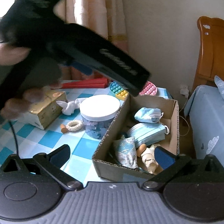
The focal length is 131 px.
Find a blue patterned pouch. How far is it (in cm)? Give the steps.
Position in the image: (126, 152)
Edge pixels: (115, 154), (136, 151)
Size in the image = √((136 - 115)² + (154 - 151)²) = 21 px
Actual size ≈ 4.1 cm
Depth = focal length · actual size / size in the image = 131 · 4.1 / 21 = 25.6 cm
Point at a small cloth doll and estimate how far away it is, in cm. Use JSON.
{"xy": [148, 159], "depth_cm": 22.9}
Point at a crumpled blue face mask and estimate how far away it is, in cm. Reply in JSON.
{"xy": [148, 114], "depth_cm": 28.4}
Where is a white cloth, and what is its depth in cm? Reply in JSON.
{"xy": [70, 105], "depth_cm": 38.6}
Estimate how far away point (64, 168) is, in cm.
25.1
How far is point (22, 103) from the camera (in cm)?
10.0
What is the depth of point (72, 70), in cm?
75.8
